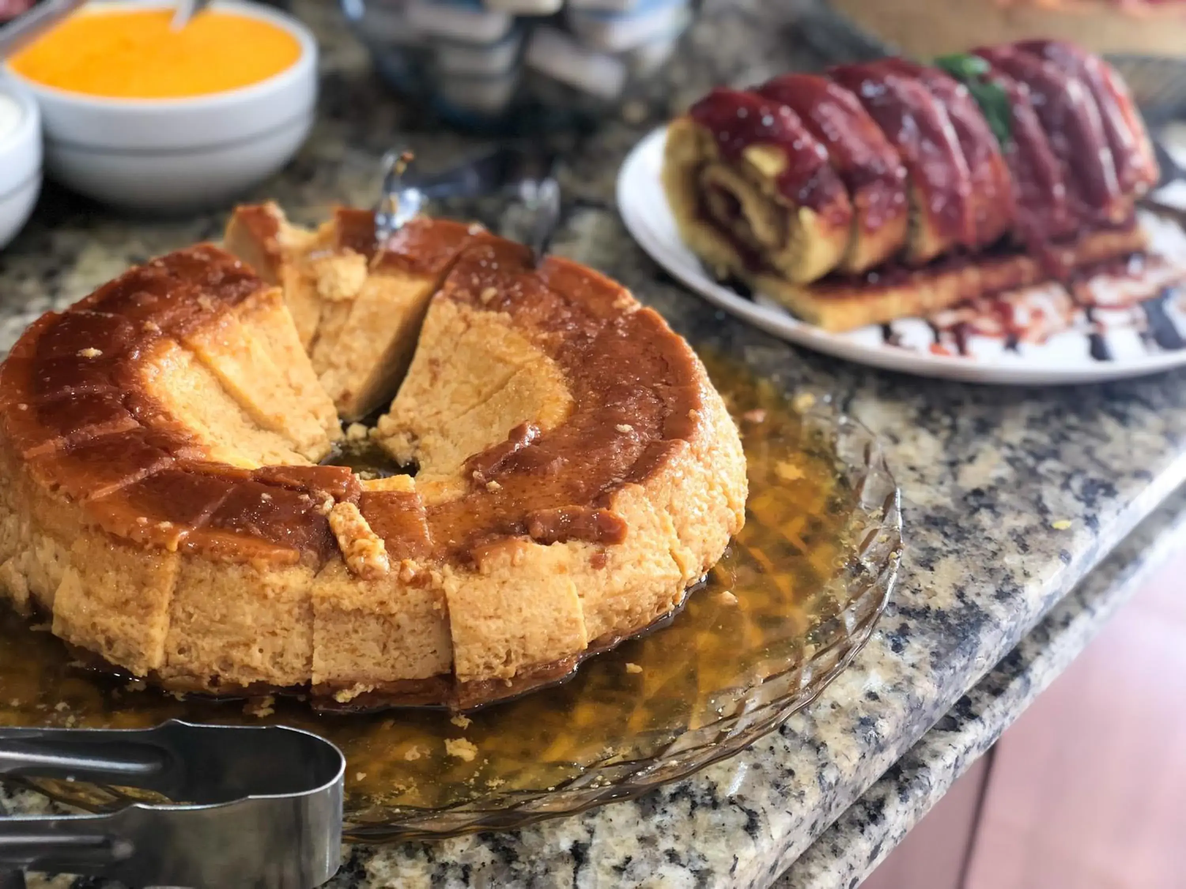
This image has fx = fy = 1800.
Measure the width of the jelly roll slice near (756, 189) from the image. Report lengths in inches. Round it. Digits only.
4
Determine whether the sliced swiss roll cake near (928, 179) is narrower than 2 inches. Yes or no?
No.
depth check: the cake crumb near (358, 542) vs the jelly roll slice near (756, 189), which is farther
jelly roll slice
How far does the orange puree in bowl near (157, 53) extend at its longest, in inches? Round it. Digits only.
5
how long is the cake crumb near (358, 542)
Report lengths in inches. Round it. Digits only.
1
